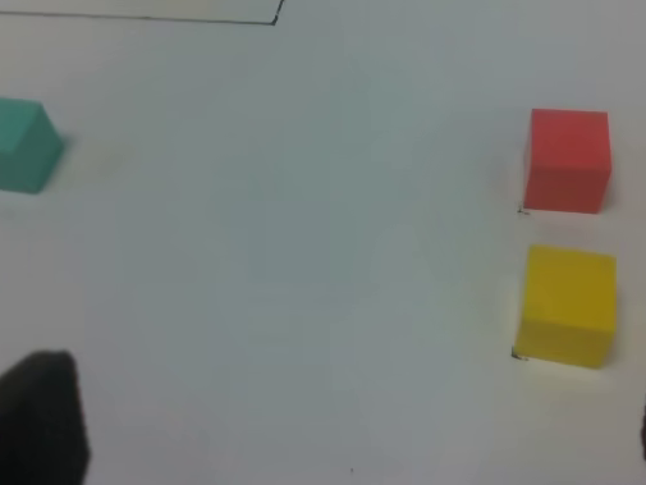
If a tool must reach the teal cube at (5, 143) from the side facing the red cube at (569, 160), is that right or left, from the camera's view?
Right
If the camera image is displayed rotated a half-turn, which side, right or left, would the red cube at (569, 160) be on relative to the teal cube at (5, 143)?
Left
